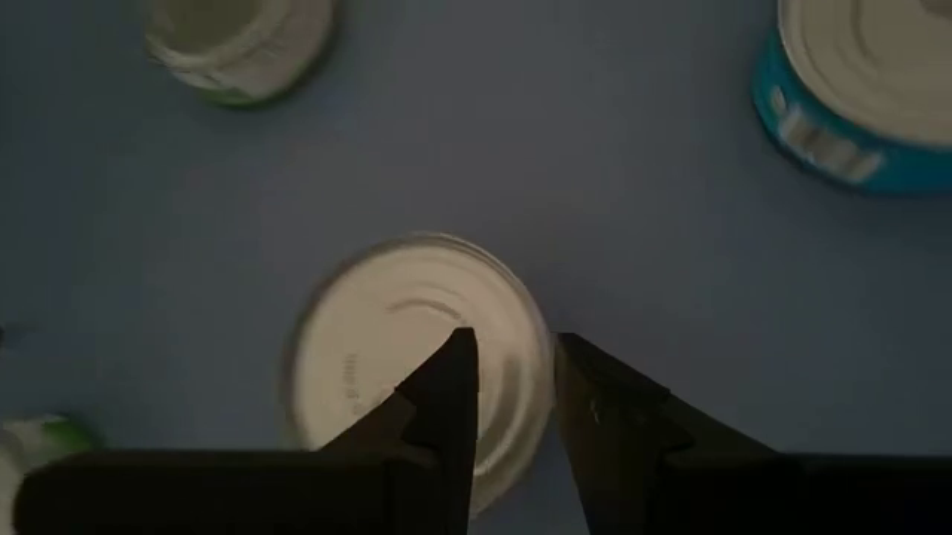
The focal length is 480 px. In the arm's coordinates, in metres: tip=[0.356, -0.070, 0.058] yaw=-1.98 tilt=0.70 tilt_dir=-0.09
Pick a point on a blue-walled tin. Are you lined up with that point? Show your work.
Blue-walled tin: at (878, 162)
Spot straight below the gripper: (541, 369)
Gap right in the picture ≈ 0.099 m
Gap up in the picture ≈ 0.056 m
Picture right, in the arm's axes = (cos(yaw), sin(yaw)) = (cos(-1.98), sin(-1.98)) = (-0.398, -0.917)
Picture up, in the arm's axes = (-sin(yaw), cos(yaw)) = (0.917, -0.398)
Move = gap right × picture right + gap up × picture up = 0.099 × (-0.398, -0.917) + 0.056 × (0.917, -0.398) = (0.012, -0.113) m
New position = tip + move = (0.356, -0.070) + (0.012, -0.113) = (0.368, -0.183) m
Length of the move = √(0.012² + (-0.113)²) = 0.114 m
Lined up (within 0.02 m)? 0.114 ≥ 0.02, so no
